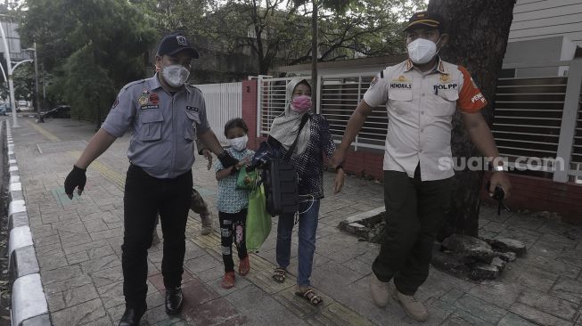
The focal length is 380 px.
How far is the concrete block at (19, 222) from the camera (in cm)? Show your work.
Endpoints: (8, 223), (28, 218)
True size ≈ 26.8 cm
Apparent size = √((28 - 8)² + (223 - 218)²) = 21 px
Depth = focal length × true size / apparent size = 380 × 26.8 / 21 = 485.0 cm
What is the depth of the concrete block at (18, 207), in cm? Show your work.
Endpoints: (8, 207), (26, 207)
True size ≈ 24.6 cm
Apparent size = 26 - 8 = 18 px
Depth = focal length × true size / apparent size = 380 × 24.6 / 18 = 519.3 cm
